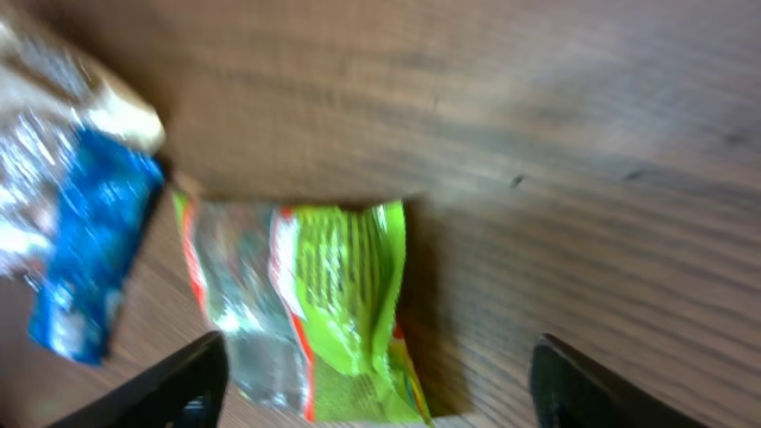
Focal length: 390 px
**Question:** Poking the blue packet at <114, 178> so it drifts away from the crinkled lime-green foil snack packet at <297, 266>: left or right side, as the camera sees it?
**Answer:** right

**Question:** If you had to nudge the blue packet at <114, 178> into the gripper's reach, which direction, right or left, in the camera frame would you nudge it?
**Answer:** right

